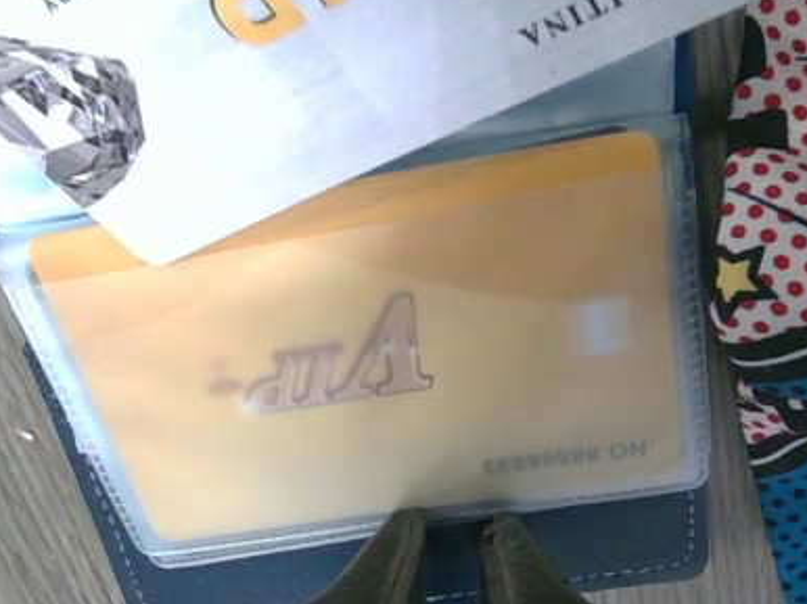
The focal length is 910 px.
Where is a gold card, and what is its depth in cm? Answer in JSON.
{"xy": [412, 352], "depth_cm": 13.1}
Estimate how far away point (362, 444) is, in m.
0.14
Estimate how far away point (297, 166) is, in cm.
11.6
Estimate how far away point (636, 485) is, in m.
0.14
